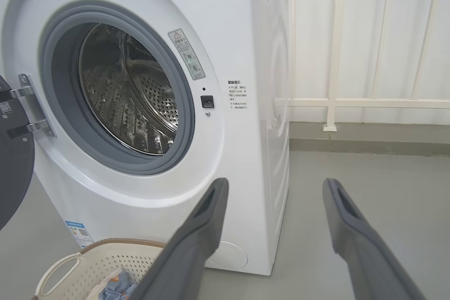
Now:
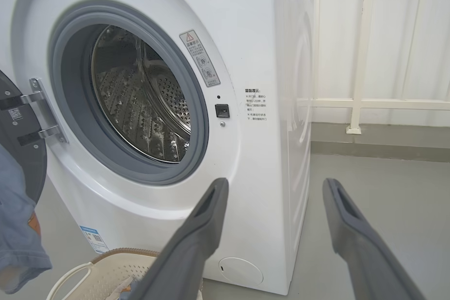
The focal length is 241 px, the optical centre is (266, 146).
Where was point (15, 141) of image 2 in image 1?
[5, 134]
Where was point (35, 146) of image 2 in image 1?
[24, 139]
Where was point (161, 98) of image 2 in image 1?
[144, 96]
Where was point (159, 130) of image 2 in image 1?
[143, 127]
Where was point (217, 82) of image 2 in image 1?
[203, 75]
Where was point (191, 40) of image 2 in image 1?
[179, 38]
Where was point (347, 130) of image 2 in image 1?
[324, 128]
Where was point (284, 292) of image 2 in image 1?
[267, 273]
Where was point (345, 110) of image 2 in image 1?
[322, 109]
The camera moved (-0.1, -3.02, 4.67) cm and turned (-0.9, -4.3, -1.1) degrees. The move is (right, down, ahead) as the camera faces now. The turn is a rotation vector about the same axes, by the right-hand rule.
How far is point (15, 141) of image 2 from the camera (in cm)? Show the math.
Same point in image 1: (5, 134)
Lens distortion: too large to triangulate
Depth ≈ 42.6 cm
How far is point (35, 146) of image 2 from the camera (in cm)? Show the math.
Same point in image 1: (24, 139)
Lens distortion: too large to triangulate
Depth ≈ 45.5 cm
